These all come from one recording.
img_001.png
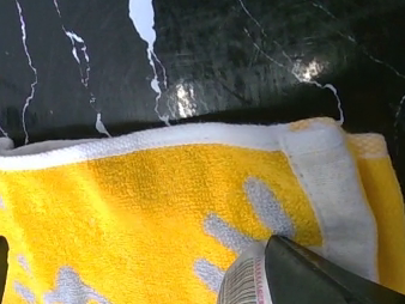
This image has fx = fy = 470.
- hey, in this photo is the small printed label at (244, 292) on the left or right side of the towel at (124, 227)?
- right
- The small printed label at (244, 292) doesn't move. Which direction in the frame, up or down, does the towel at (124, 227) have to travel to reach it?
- down
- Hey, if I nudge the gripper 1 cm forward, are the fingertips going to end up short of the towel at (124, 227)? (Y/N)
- Y
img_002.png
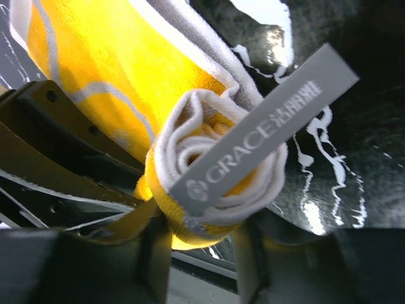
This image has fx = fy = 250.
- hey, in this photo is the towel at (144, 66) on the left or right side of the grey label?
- left
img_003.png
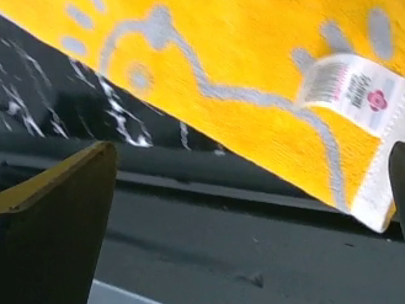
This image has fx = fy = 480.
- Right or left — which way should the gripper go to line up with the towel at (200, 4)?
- left
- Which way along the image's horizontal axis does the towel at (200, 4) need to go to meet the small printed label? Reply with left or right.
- right
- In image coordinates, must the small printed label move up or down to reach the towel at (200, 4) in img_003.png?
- up
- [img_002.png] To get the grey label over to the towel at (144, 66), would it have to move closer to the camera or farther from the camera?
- farther
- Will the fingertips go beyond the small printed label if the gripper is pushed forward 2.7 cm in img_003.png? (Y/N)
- N
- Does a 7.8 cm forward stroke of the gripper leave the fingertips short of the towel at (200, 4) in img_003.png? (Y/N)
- Y
